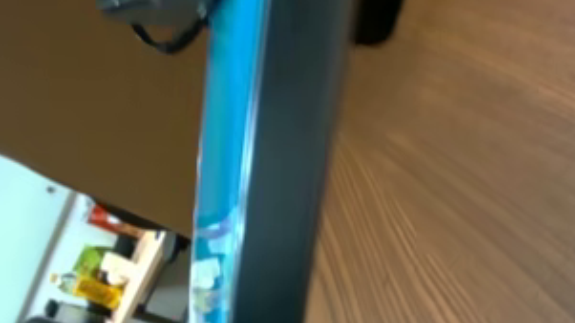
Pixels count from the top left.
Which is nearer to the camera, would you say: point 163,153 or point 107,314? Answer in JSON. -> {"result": "point 163,153"}
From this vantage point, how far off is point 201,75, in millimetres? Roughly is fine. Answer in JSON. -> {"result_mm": 850}
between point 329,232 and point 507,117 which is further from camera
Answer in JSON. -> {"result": "point 329,232"}
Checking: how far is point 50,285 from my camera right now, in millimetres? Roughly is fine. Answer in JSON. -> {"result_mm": 2680}
